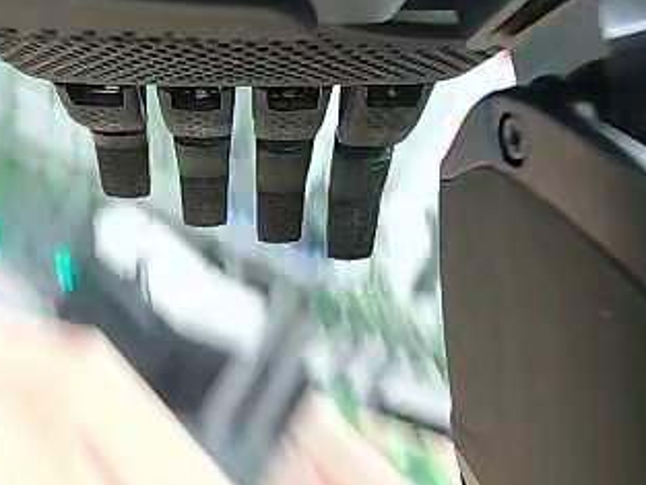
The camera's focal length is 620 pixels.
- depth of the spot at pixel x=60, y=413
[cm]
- 45.4 centimeters
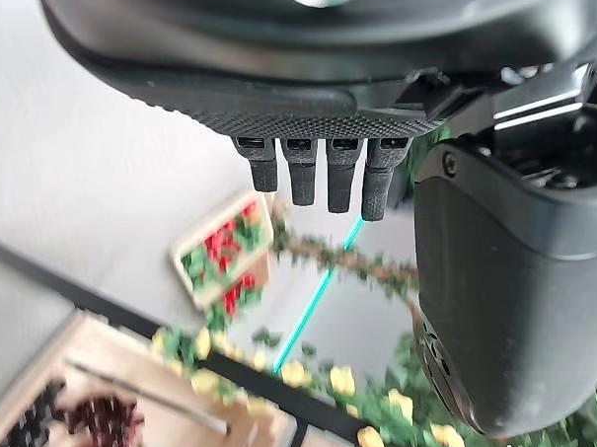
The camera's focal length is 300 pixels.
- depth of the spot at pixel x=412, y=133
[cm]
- 7.9 centimeters
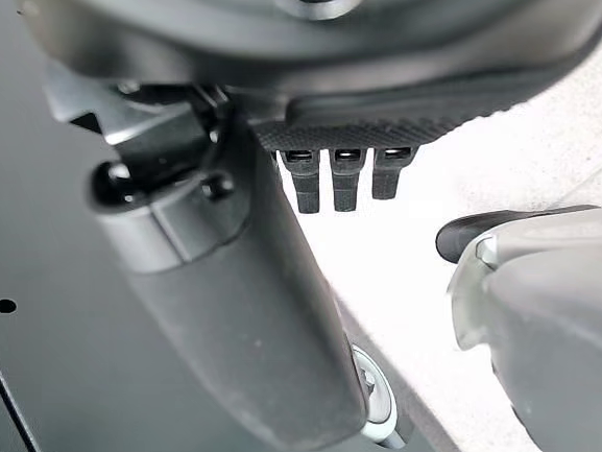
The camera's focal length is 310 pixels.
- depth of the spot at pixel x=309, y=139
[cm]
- 7.7 centimeters
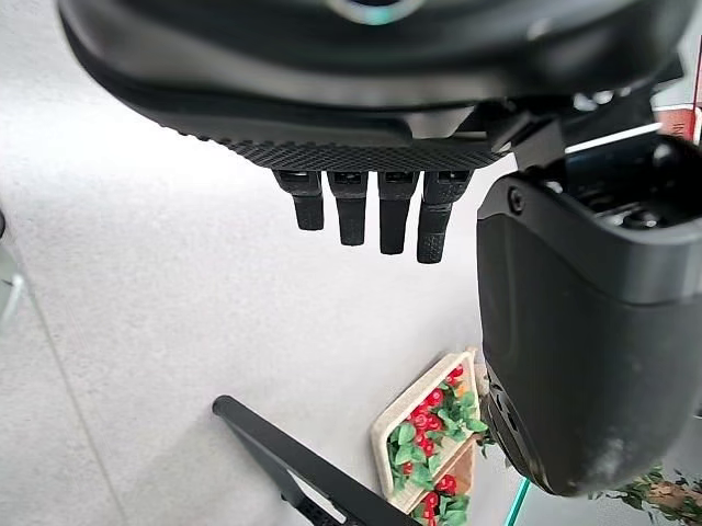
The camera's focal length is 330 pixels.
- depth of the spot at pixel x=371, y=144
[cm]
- 6.8 centimeters
